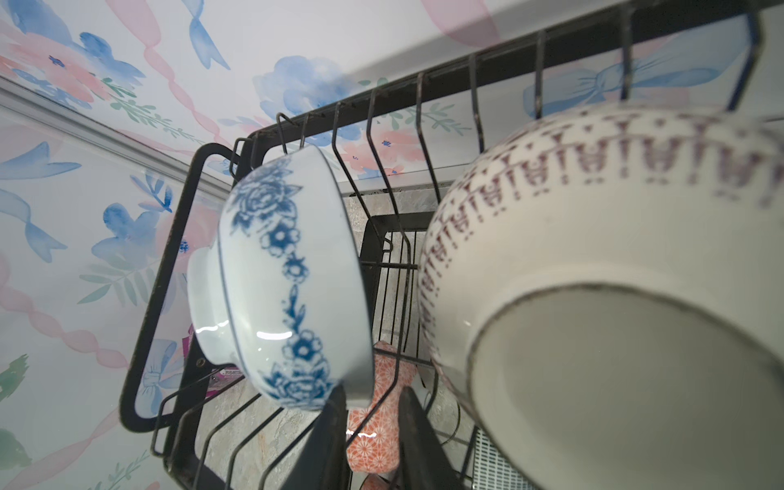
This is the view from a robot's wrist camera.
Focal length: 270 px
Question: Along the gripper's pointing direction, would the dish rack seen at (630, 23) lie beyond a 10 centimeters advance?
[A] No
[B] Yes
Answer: A

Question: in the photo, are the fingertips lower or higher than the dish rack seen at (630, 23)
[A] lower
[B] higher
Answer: A

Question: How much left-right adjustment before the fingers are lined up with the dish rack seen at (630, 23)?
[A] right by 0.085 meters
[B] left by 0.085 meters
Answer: A

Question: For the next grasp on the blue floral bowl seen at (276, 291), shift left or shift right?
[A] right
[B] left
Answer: B

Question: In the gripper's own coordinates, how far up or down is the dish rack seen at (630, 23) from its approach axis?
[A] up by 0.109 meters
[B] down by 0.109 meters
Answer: A

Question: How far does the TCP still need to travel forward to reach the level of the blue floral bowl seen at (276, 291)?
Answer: 0.009 meters

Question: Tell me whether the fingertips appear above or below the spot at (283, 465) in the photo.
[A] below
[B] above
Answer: B

